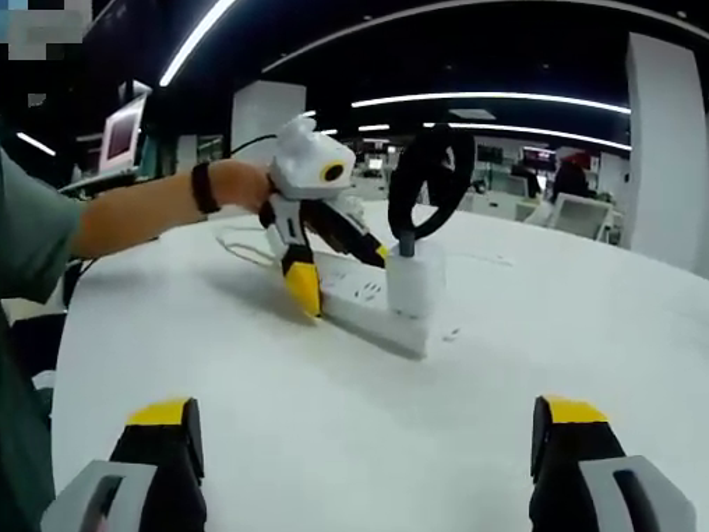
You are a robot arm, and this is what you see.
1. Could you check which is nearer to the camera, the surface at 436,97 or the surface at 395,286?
surface at 395,286
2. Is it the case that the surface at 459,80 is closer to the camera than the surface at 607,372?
no
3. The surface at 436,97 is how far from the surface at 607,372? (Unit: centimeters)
530.2
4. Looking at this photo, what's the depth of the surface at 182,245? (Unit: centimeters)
54.8
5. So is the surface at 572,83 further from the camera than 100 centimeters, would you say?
yes
